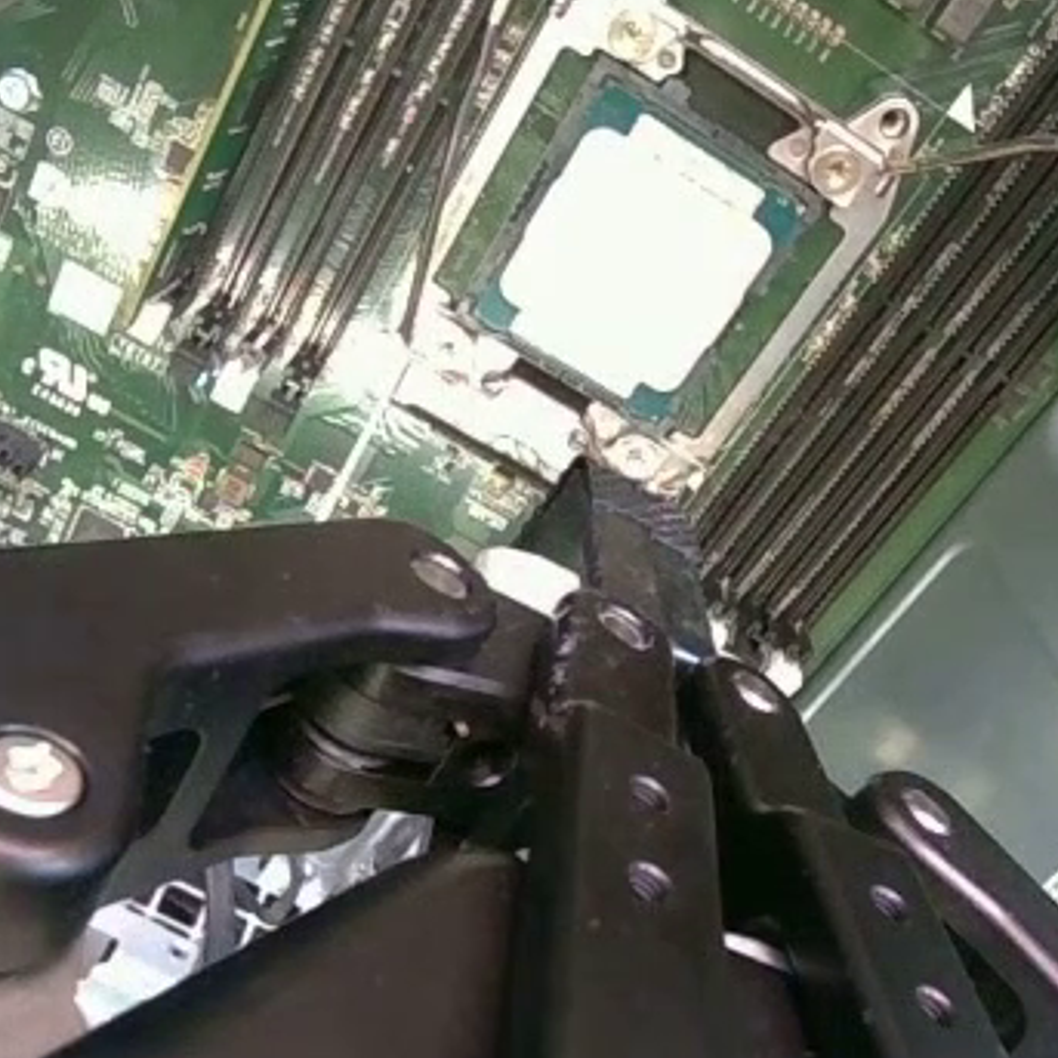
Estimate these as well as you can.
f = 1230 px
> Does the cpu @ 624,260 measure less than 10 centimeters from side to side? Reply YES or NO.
YES
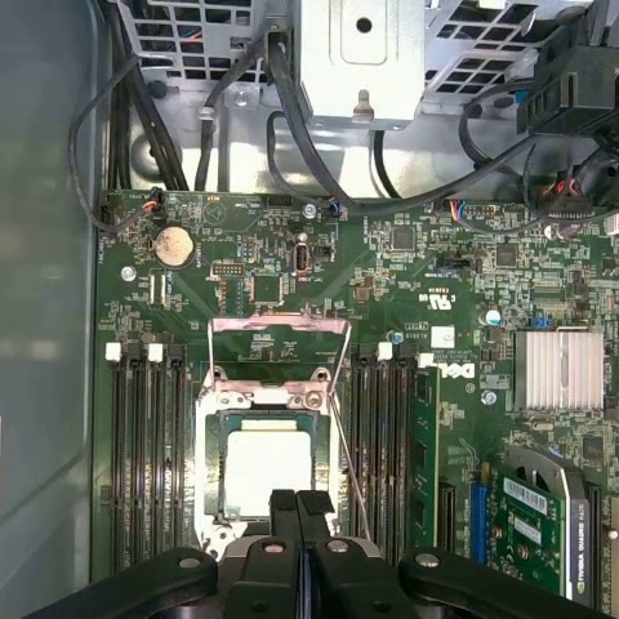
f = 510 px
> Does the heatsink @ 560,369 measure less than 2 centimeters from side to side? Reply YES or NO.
NO
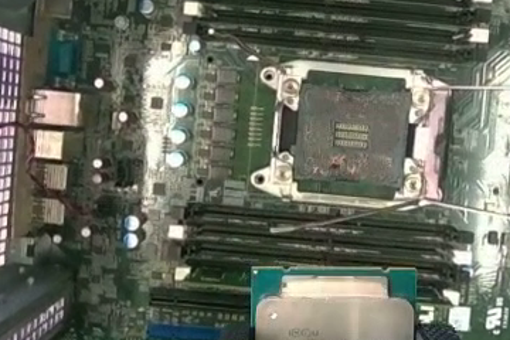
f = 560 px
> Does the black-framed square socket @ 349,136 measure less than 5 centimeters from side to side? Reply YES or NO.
NO
